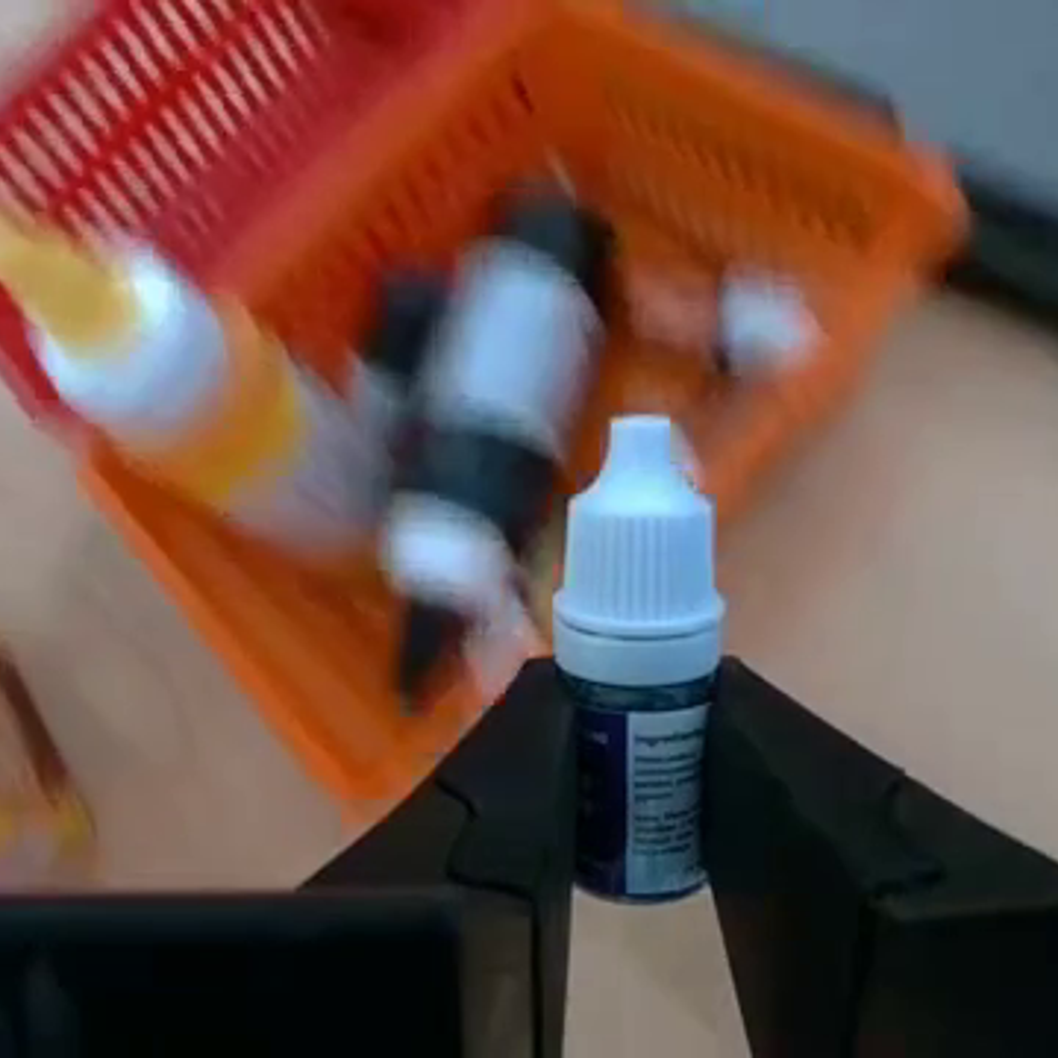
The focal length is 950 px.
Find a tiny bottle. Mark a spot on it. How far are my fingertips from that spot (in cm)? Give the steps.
Where the fingertips would meet: at (624, 697), depth ≈ 10.9 cm
Tiny bottle: at (636, 601), depth ≈ 9.2 cm
Ahead = object depth - fingertip depth = 9.2 - 10.9 = -1.7 cm
Right of the fingertips ≈ -0.1 cm
Down from the fingertips ≈ -1.2 cm
Distance = √(ahead² + right² + down²) = √((-1.7)² + (-0.1)² + (-1.2)²) = 2.1 cm
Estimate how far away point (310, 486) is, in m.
0.191
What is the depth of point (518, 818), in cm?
6.8
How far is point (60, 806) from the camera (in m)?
0.230
